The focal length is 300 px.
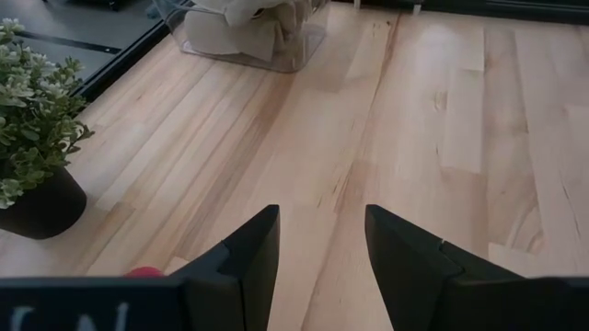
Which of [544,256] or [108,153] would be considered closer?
[544,256]

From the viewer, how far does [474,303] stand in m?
0.051

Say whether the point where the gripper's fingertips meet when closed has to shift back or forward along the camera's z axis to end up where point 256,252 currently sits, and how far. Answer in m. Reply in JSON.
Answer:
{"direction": "back", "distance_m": 0.039}

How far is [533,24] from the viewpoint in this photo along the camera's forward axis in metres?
0.498

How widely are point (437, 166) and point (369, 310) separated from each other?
6.87 inches

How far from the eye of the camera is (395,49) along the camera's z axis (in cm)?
47.4

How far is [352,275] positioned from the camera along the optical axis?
0.857 feet

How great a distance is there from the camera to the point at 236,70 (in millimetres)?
462

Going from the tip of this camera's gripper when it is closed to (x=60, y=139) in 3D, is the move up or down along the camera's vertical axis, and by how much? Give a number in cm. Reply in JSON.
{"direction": "up", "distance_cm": 4.2}

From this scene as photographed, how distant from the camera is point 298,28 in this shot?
16.86 inches

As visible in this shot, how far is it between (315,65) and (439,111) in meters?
0.193

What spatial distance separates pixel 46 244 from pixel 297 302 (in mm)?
259

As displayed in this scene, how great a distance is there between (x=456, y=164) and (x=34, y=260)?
1.456 ft

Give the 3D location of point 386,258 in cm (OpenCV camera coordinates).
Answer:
(2.6, 2.6, 8.6)

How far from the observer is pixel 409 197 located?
307mm

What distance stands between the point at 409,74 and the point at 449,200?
8.44 inches

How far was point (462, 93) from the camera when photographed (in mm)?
402

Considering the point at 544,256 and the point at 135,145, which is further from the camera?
the point at 135,145

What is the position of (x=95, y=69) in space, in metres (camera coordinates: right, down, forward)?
(-0.316, -0.155, 0.461)

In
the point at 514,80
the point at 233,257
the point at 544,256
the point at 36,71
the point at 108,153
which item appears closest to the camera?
the point at 233,257

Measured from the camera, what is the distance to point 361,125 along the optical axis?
1.227ft

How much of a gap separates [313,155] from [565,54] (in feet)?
1.395

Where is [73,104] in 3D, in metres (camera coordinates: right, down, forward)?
(-0.186, -0.053, 0.245)

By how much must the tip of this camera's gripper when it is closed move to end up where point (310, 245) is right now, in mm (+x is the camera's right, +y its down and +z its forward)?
(3, 54, 171)

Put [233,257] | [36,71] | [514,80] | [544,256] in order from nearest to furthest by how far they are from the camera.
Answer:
[233,257]
[36,71]
[544,256]
[514,80]

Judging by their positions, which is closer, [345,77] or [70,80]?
[70,80]

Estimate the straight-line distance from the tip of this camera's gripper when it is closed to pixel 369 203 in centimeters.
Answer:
20.6
